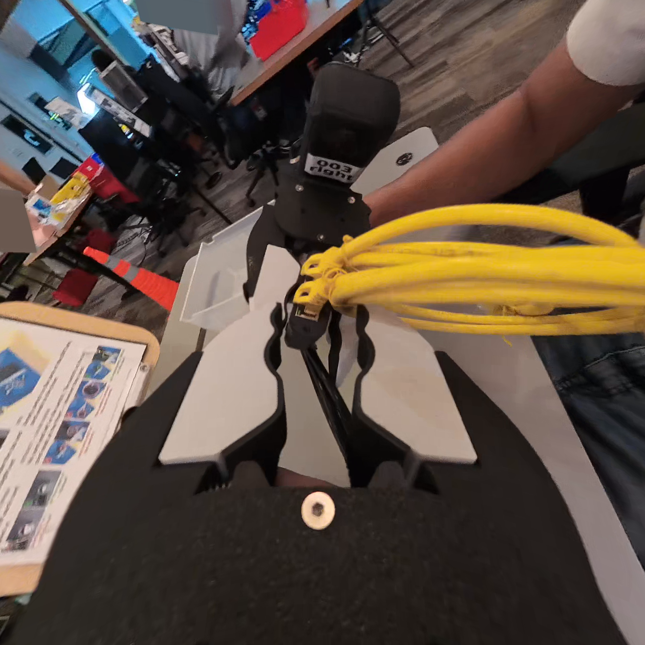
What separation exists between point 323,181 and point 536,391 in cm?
29.1

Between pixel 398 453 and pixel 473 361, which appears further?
pixel 473 361

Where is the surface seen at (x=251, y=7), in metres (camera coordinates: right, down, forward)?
(-0.401, -1.773, 1.521)

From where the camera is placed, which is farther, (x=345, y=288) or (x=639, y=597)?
(x=639, y=597)

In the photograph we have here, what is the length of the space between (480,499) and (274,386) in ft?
0.18

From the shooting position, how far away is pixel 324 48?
4.386ft

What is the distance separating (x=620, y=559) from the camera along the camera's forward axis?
207 millimetres

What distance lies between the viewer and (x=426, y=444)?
2.51 inches

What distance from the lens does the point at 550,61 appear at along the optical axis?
27.6cm

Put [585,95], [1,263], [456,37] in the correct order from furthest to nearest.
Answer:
[1,263]
[456,37]
[585,95]

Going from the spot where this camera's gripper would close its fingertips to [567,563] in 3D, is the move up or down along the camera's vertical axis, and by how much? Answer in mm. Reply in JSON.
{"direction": "down", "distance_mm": 51}

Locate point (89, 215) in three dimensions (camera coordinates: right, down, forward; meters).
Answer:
(-3.670, -1.691, 4.263)

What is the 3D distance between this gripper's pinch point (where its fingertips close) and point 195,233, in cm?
299.4

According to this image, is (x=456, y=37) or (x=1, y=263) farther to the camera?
(x=1, y=263)

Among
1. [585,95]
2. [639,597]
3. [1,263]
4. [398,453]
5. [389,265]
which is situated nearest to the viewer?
[398,453]

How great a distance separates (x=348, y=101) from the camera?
0.13 meters

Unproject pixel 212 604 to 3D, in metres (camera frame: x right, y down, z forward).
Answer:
(-0.016, 0.041, 0.039)

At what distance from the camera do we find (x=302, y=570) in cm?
4.2

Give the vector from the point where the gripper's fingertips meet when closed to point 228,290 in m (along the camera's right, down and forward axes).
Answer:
(-0.221, -0.066, 0.495)

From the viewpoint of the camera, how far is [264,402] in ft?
0.24

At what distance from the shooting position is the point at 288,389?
43.9 cm

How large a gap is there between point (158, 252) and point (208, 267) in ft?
9.04

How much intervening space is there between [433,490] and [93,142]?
2.93 m

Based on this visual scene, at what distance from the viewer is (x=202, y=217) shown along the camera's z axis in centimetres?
278.6

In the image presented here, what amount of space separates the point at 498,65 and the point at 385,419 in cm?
231.5

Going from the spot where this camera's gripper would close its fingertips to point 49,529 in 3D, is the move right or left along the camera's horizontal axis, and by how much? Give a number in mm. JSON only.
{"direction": "left", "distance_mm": 331}

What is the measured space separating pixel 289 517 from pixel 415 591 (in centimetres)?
2.2
